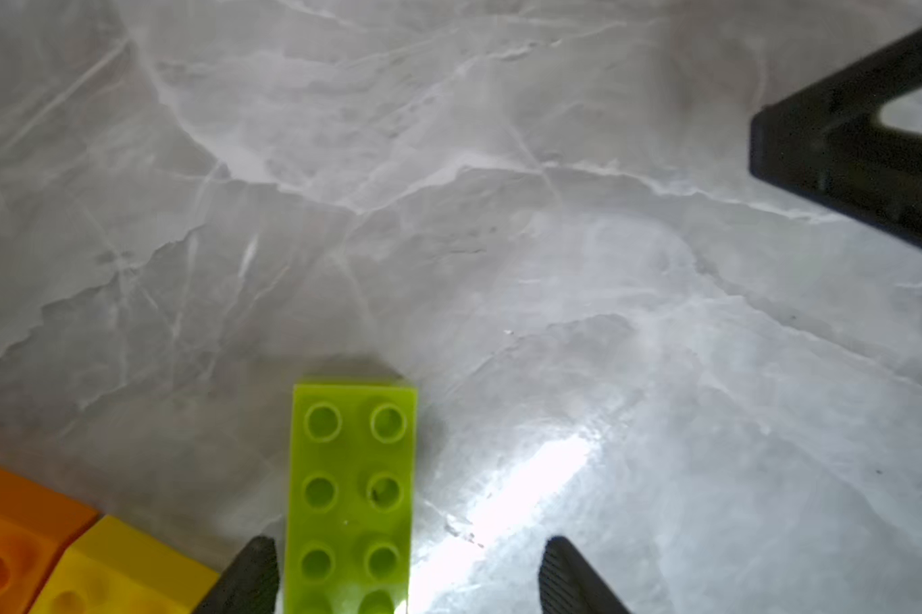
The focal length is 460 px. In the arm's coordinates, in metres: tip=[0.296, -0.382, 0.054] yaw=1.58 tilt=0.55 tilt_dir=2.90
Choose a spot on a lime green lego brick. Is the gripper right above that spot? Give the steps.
Lime green lego brick: at (351, 518)
Where the gripper would land: (396, 529)
Error right in the image ~ -0.011 m
Error up in the image ~ 0.003 m
Image right, in the arm's axes = (cos(yaw), sin(yaw)) = (cos(1.58), sin(1.58)) = (-0.009, 1.000)
Image up, in the arm's axes = (-sin(yaw), cos(yaw)) = (-1.000, -0.009)
Move = error right * image right + error up * image up = -0.011 * (-0.009, 1.000) + 0.003 * (-1.000, -0.009) = (-0.003, -0.011) m
Target = tip + move = (0.296, -0.382) + (-0.003, -0.011) = (0.293, -0.393) m
Distance to move = sqrt((-0.003)**2 + (-0.011)**2) = 0.011 m
Lined up (within 0.02 m)? 0.011 < 0.02, so yes
